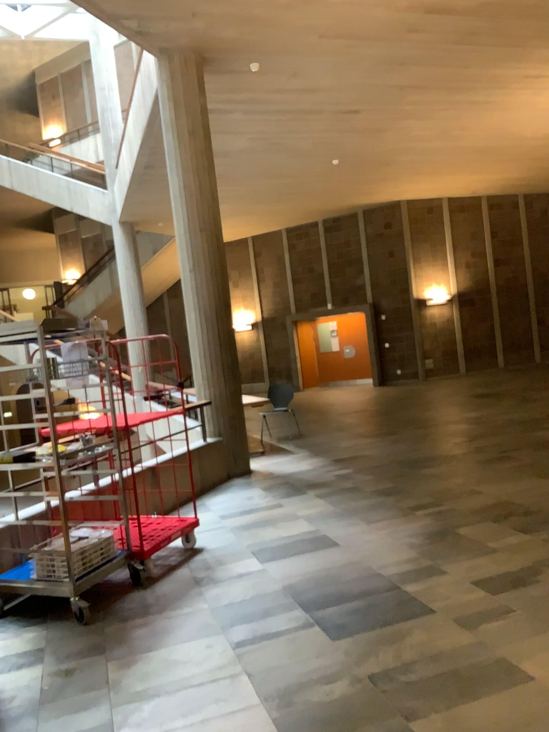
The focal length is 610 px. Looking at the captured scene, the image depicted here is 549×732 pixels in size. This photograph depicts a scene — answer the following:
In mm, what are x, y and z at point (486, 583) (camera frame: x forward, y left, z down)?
(3404, -1167, 1217)

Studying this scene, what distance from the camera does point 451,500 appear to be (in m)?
4.93

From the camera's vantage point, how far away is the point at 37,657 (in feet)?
10.4

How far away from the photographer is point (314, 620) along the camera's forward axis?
3197 millimetres

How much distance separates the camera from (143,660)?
3.00m

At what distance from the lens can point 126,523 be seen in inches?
172

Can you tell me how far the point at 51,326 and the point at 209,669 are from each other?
2446 mm

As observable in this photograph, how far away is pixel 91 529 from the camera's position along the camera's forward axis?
416 cm

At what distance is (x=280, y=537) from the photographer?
461cm

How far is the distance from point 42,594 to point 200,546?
4.17 feet

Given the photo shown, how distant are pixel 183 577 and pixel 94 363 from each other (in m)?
1.54

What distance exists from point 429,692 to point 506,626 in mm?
654

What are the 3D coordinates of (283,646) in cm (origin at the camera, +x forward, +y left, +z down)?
(296, -4, 136)

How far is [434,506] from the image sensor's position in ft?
15.9

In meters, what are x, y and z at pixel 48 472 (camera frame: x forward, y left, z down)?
(4.22, 1.56, 0.74)

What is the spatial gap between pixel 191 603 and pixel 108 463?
1.20 m

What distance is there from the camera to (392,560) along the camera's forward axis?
3898mm
